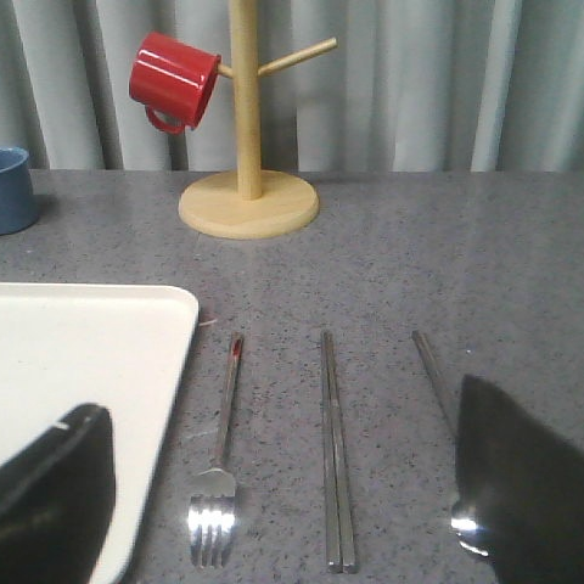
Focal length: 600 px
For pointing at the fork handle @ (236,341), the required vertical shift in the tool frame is down.
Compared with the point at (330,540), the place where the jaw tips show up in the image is higher.
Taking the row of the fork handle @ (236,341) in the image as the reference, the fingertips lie below it.
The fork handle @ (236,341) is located 33.2 centimetres from the end effector's fingertips.
